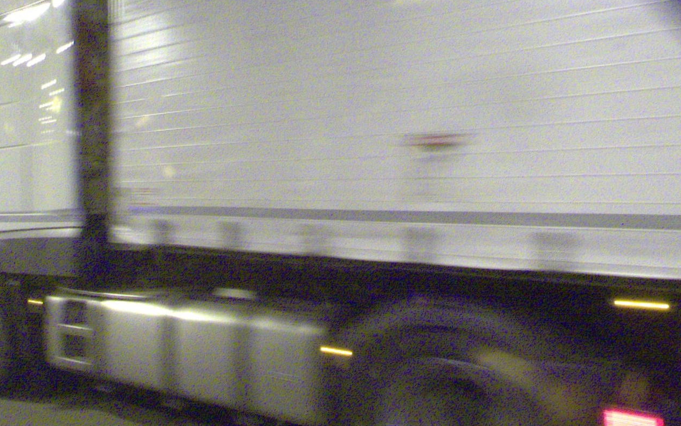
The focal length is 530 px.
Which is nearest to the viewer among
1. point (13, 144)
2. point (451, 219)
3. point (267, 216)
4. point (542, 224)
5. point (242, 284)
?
point (542, 224)

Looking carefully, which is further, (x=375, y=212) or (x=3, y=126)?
(x=3, y=126)

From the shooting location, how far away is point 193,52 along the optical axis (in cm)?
364

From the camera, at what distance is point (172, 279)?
10.7 feet

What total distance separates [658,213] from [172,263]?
2.54 metres

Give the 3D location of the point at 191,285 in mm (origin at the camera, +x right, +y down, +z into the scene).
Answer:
(-1100, 512, 3810)

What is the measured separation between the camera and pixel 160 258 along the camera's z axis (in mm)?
3258

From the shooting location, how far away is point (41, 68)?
3712 millimetres

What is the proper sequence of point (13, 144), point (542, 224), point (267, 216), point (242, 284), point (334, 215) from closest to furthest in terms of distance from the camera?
point (542, 224) < point (334, 215) < point (267, 216) < point (242, 284) < point (13, 144)

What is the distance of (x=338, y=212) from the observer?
8.17ft

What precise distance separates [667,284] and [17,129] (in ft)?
15.8

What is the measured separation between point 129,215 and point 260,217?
3.42ft

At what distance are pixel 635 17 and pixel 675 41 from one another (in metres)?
0.16

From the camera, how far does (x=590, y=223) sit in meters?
2.04

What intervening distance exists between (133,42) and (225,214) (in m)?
1.29

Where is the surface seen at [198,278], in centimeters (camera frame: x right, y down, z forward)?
(-108, 47, 391)

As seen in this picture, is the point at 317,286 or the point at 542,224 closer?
the point at 542,224

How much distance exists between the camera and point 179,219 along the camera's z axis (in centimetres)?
394

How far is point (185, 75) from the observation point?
4.06 meters

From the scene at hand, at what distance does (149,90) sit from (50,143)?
1.05m

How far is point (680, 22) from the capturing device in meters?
2.04

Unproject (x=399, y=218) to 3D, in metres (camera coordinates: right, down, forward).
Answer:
(0.25, 0.03, 2.36)

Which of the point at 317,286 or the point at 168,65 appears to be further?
the point at 317,286
